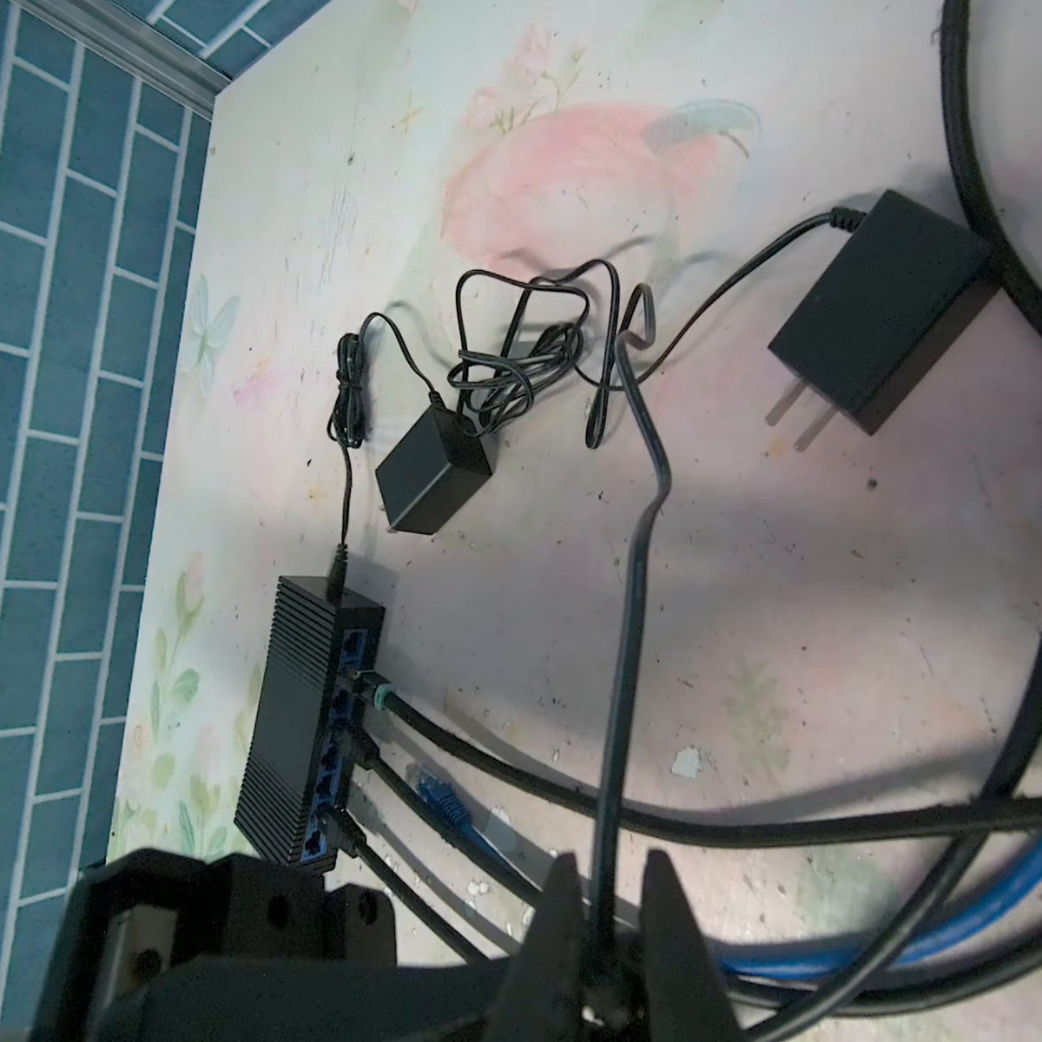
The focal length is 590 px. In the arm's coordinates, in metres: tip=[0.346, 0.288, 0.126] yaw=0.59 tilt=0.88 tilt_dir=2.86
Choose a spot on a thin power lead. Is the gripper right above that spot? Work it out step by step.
Thin power lead: pixel (346, 504)
Spot straight below the gripper: (818, 770)
Offset right in the picture ≈ -0.241 m
Offset up in the picture ≈ 0.107 m
Picture right, in the arm's axes = (cos(yaw), sin(yaw)) = (cos(0.59), sin(0.59)) = (0.831, 0.556)
Picture up, in the arm's axes = (-sin(yaw), cos(yaw)) = (-0.556, 0.831)
Move = offset right × picture right + offset up × picture up = -0.241 × (0.831, 0.556) + 0.107 × (-0.556, 0.831) = (-0.260, -0.045) m
New position = tip + move = (0.346, 0.288) + (-0.260, -0.045) = (0.086, 0.243) m
Distance to move = √((-0.260)² + (-0.045)²) = 0.264 m
Lined up (within 0.02 m)? 0.264 ≥ 0.02, so no
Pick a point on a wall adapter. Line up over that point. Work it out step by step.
Wall adapter: pixel (882, 315)
Spot straight below the gripper: (818, 770)
Offset right in the picture ≈ 0.033 m
Offset up in the picture ≈ 0.116 m
Picture right, in the arm's axes = (cos(yaw), sin(yaw)) = (cos(0.59), sin(0.59)) = (0.831, 0.556)
Picture up, in the arm's axes = (-sin(yaw), cos(yaw)) = (-0.556, 0.831)
Move = offset right × picture right + offset up × picture up = 0.033 × (0.831, 0.556) + 0.116 × (-0.556, 0.831) = (-0.037, 0.115) m
New position = tip + move = (0.346, 0.288) + (-0.037, 0.115) = (0.309, 0.403) m
Distance to move = √((-0.037)² + 0.115²) = 0.121 m
Lined up before the move (within 0.02 m)? 0.121 ≥ 0.02, so no
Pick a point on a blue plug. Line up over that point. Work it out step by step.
Blue plug: pixel (439, 800)
Spot straight below the gripper: (818, 770)
Offset right in the picture ≈ -0.167 m
Offset up in the picture ≈ -0.029 m
Picture right, in the arm's axes = (cos(yaw), sin(yaw)) = (cos(0.59), sin(0.59)) = (0.831, 0.556)
Picture up, in the arm's axes = (-sin(yaw), cos(yaw)) = (-0.556, 0.831)
Move = offset right × picture right + offset up × picture up = -0.167 × (0.831, 0.556) + (-0.029) × (-0.556, 0.831) = (-0.123, -0.117) m
New position = tip + move = (0.346, 0.288) + (-0.123, -0.117) = (0.223, 0.171) m
Distance to move = √((-0.123)² + (-0.117)²) = 0.170 m
Lined up before the move (within 0.02 m)? 0.170 ≥ 0.02, so no
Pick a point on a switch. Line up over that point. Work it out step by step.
Switch: pixel (296, 722)
Spot straight below the gripper: (818, 770)
Offset right in the picture ≈ -0.264 m
Offset up in the picture ≈ -0.001 m
Picture right, in the arm's axes = (cos(yaw), sin(yaw)) = (cos(0.59), sin(0.59)) = (0.831, 0.556)
Picture up, in the arm's axes = (-sin(yaw), cos(yaw)) = (-0.556, 0.831)
Move = offset right × picture right + offset up × picture up = -0.264 × (0.831, 0.556) + (-0.001) × (-0.556, 0.831) = (-0.219, -0.148) m
New position = tip + move = (0.346, 0.288) + (-0.219, -0.148) = (0.127, 0.140) m
Distance to move = √((-0.219)² + (-0.148)²) = 0.264 m
Lined up before the move (within 0.02 m)? 0.264 ≥ 0.02, so no
